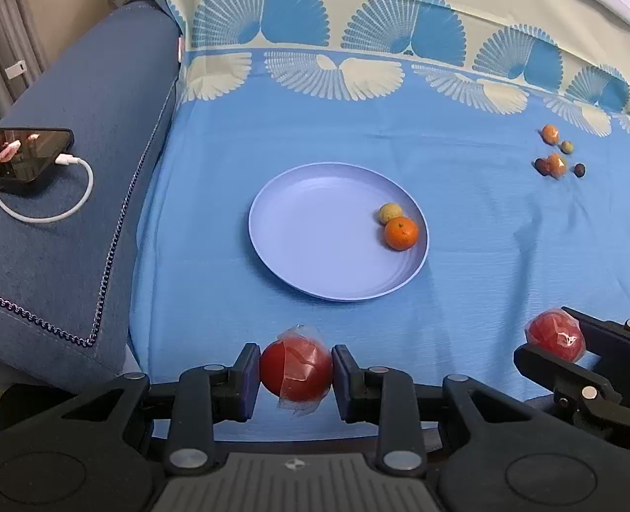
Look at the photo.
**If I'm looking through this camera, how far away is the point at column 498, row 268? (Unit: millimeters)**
399 millimetres

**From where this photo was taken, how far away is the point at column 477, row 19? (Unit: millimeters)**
603 millimetres

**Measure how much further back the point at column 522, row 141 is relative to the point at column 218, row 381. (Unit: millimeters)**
467 millimetres

